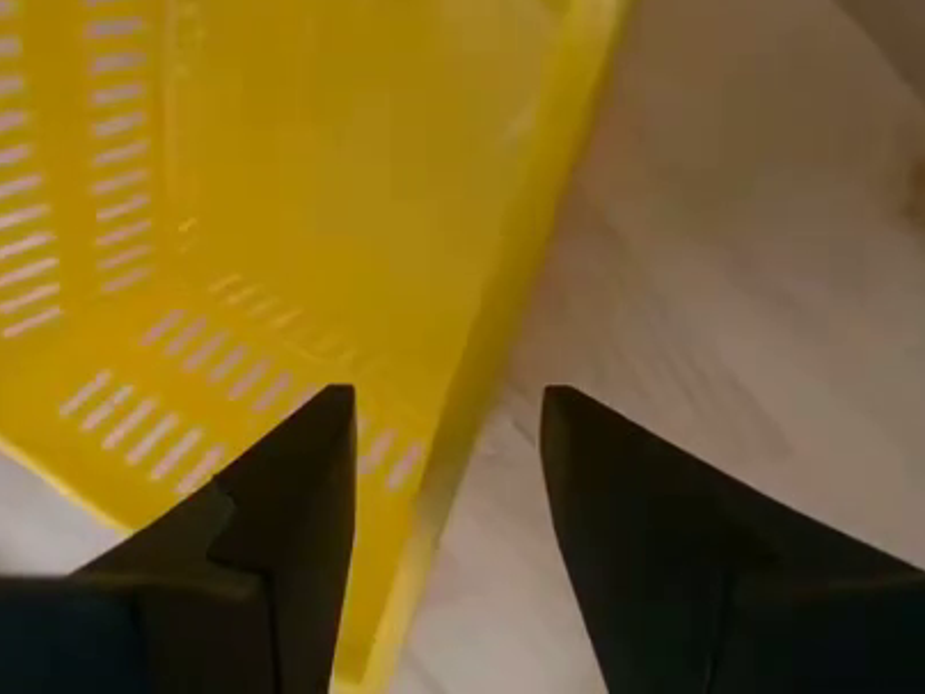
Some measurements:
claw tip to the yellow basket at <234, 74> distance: 9.0 centimeters
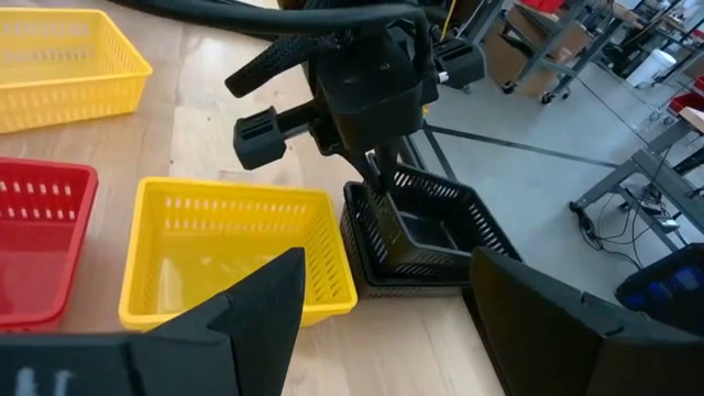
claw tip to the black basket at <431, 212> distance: 31.4 centimeters
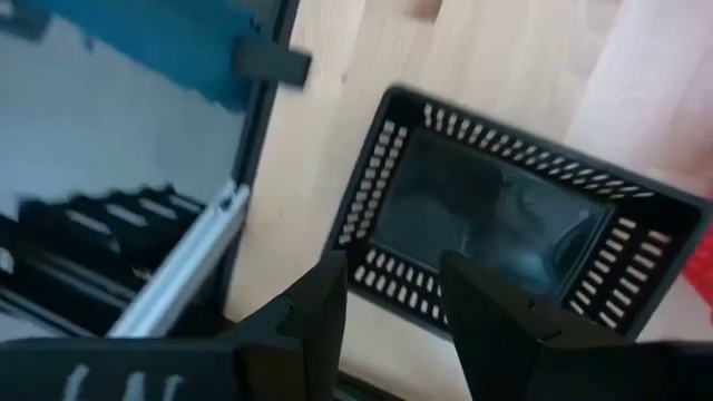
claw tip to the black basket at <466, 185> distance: 13.4 centimeters
